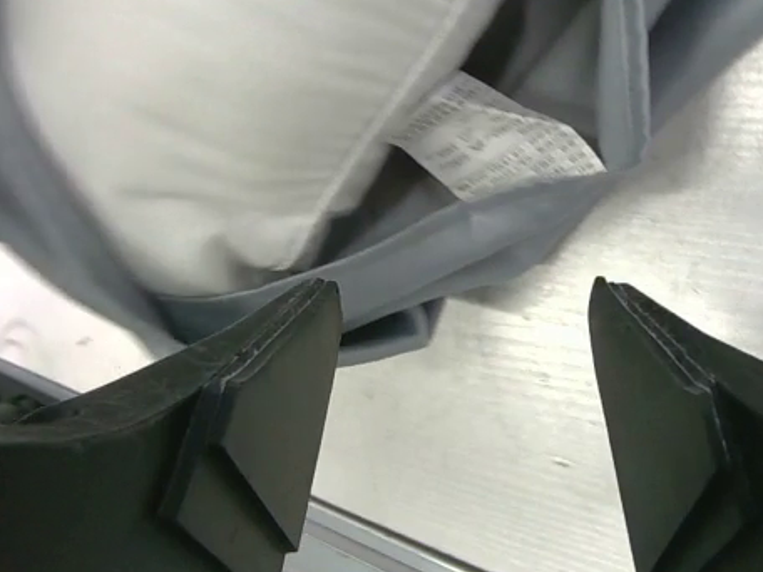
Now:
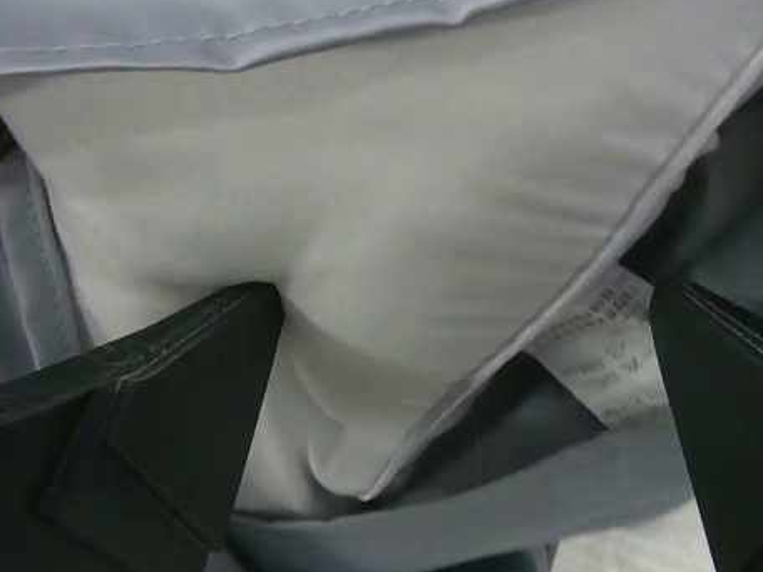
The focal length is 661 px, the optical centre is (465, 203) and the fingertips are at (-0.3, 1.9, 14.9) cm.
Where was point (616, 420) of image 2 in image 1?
[468, 193]
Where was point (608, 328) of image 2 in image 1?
[459, 116]
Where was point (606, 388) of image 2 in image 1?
[459, 167]
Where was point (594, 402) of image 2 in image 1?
[451, 180]
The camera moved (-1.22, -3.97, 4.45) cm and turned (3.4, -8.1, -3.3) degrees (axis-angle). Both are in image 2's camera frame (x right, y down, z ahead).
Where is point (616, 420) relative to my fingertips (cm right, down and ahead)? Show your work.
Match in image 1: (468, 193)
Lens distortion: small
Without the rotation = (468, 193) rotated by (-3.4, 8.1, 3.3) degrees = (562, 235)
Disparity in y = 235 - 420 = -185 px
Pixels from centre = 235 - 203 = 32 px
Depth = (focal length * move down - pixels from centre * move ahead) / disparity = (661 * (-3.97) - 32 * 4.45) / (-185) = (-2624.17 - 142.4) / (-185) = -2766.57 / (-185) = 15.0 cm
Right of the camera = (x - centre x) * depth / focal length = (616 - 465) * 15.0 / 661 = 3.4 cm
Down from the camera = (y - centre y) * depth / focal length = (420 - 203) * 15.0 / 661 = 4.9 cm
From the fingertips = (right, down, depth) - fingertips = (3.4, 4.9, 15.0) - (-0.3, 1.9, 14.9) = (3.7, 3.0, 0.1) cm
Between the fingers? no
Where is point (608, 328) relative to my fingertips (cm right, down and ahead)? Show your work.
Match in image 1: (459, 116)
Lens distortion: small
Without the rotation = (459, 116) rotated by (-3.4, 8.1, 3.3) degrees = (557, 158)
Disparity in y = 158 - 328 = -170 px
Pixels from centre = 158 - 203 = -45 px
Depth = (focal length * move down - pixels from centre * move ahead) / disparity = (661 * (-3.97) - (-45) * 4.45) / (-170) = (-2624.17 - (-200.25)) / (-170) = -2423.92 / (-170) = 14.3 cm
Right of the camera = (x - centre x) * depth / focal length = (608 - 465) * 14.3 / 661 = 3.1 cm
Down from the camera = (y - centre y) * depth / focal length = (328 - 203) * 14.3 / 661 = 2.7 cm
From the fingertips = (right, down, depth) - fingertips = (3.1, 2.7, 14.3) - (-0.3, 1.9, 14.9) = (3.4, 0.8, -0.6) cm
Between the fingers? maybe
